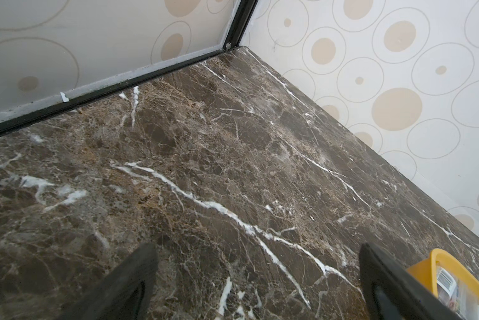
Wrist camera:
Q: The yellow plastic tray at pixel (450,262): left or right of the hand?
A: Right.
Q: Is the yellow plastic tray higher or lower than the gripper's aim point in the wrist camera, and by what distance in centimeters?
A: Down 16.2 centimeters.
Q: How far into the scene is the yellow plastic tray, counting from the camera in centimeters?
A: 26.1 centimeters.
